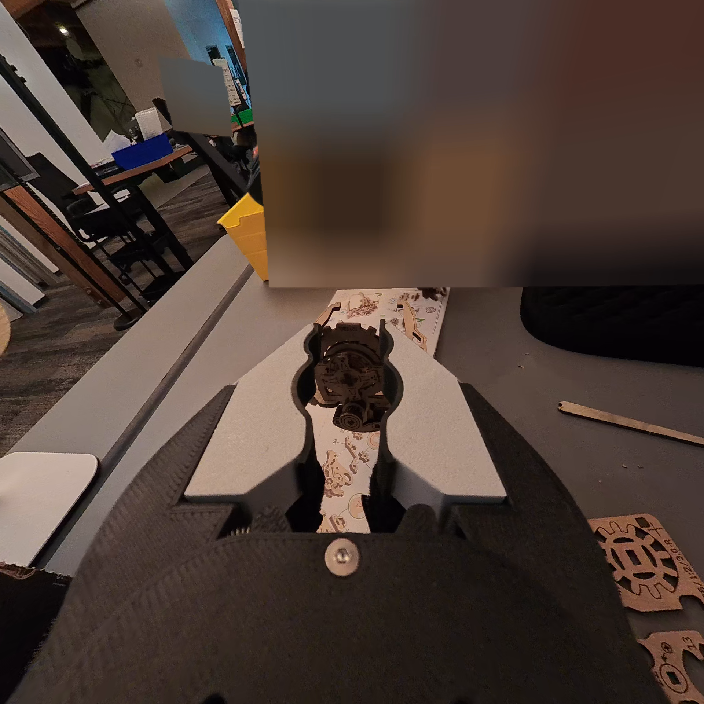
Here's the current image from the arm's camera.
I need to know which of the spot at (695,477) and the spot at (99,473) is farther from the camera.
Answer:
the spot at (99,473)
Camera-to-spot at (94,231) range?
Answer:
84.5 inches
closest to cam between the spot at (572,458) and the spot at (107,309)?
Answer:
the spot at (572,458)
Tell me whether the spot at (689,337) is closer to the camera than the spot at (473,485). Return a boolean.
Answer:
false
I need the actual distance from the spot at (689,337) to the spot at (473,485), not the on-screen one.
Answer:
9.4 inches
